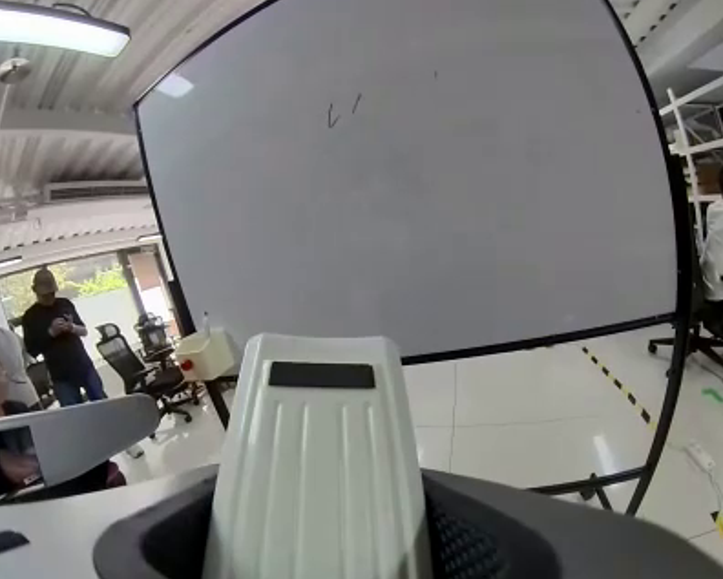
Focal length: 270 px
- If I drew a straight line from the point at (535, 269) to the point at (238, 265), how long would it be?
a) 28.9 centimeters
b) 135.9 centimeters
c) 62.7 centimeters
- c) 62.7 centimeters
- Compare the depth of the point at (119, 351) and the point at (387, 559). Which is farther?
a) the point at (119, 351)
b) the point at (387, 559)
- a) the point at (119, 351)
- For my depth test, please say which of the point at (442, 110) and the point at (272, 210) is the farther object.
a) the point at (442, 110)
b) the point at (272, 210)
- b) the point at (272, 210)
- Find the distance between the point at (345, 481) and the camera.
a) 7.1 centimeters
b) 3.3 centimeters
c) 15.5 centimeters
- a) 7.1 centimeters
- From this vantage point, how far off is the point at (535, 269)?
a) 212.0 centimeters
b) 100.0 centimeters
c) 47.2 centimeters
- c) 47.2 centimeters
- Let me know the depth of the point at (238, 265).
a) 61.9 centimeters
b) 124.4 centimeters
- a) 61.9 centimeters
